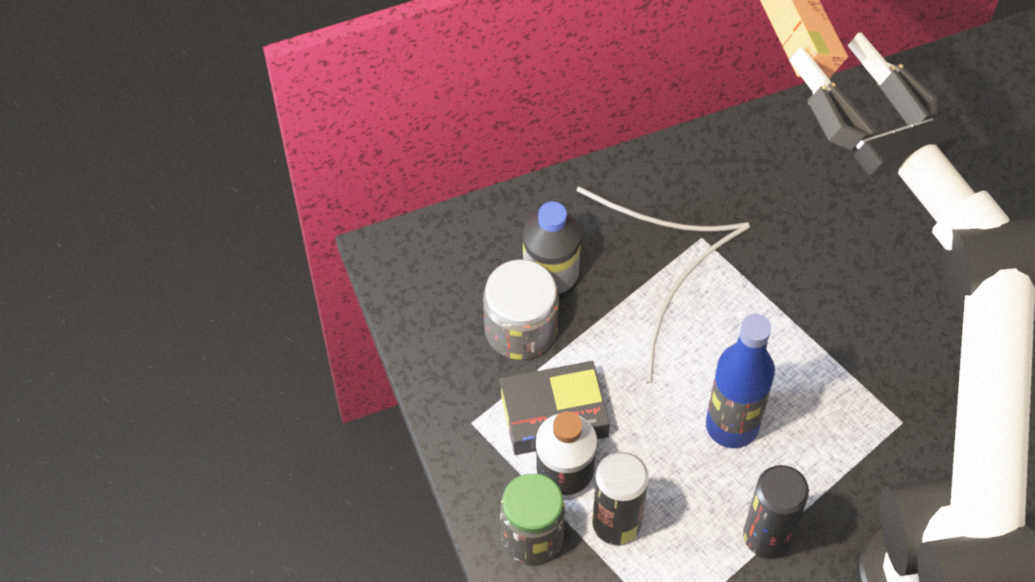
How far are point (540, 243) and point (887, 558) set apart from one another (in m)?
0.496

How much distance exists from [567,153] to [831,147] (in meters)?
0.461

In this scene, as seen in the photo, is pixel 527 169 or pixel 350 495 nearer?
pixel 527 169

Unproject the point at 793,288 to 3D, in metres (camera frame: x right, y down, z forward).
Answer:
(0.316, -0.002, 2.086)

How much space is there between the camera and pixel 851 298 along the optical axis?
2079 mm

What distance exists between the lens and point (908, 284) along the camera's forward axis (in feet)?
6.850

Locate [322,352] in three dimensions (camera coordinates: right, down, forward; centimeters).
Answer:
(-32.7, 10.2, 304.7)

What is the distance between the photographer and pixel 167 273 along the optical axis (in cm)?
311.9

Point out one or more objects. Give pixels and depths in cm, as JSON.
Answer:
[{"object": "bottle", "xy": [567, 453], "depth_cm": 187.4}]

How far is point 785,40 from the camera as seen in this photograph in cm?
195.1

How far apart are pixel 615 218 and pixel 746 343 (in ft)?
1.216

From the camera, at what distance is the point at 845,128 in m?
1.863

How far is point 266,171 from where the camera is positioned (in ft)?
10.556

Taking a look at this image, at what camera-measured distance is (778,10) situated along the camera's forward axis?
1962 millimetres

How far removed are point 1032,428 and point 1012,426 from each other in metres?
0.295

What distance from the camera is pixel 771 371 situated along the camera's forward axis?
73.56 inches

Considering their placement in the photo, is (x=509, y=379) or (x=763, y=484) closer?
(x=763, y=484)
